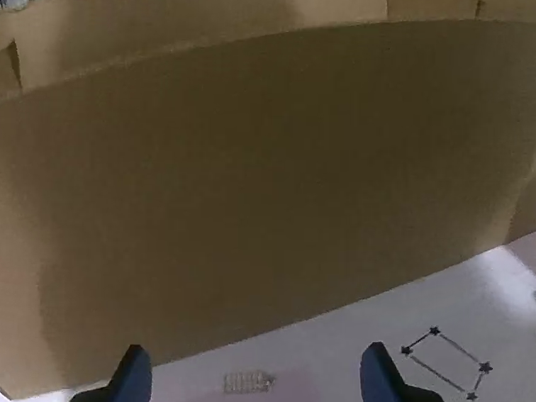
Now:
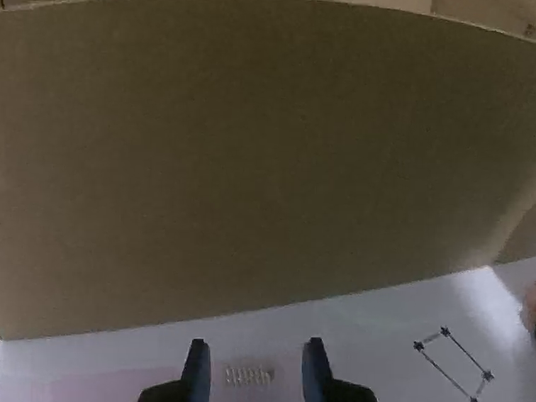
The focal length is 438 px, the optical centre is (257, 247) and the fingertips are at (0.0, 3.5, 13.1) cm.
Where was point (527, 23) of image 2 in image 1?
[477, 2]
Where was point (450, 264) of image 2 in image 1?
[459, 252]
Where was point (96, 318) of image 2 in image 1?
[95, 369]
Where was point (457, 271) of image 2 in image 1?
[471, 256]
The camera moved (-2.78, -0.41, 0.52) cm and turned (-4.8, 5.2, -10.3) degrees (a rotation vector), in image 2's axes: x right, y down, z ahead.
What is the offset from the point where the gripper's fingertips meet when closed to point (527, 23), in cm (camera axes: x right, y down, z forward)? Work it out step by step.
Same point in image 1: (477, 2)
Lens distortion: too large to triangulate
Estimated depth: about 21.4 cm
Right of the camera: about 17.4 cm
Down from the camera: about -14.4 cm
Offset = (right, down, depth) - fingertips = (17.4, -14.4, 21.4) - (0.0, 3.5, 13.1) = (17.4, -17.9, 8.3) cm
Would closing now pinch that exact spot? no
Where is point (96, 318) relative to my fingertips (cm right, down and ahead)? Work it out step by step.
Same point in image 1: (95, 369)
Lens distortion: too large to triangulate
Estimated depth: about 14.5 cm
Right of the camera: about -5.7 cm
Down from the camera: about 2.5 cm
Offset = (right, down, depth) - fingertips = (-5.7, 2.5, 14.5) - (0.0, 3.5, 13.1) = (-5.7, -1.0, 1.4) cm
Would closing now pinch that exact spot? no
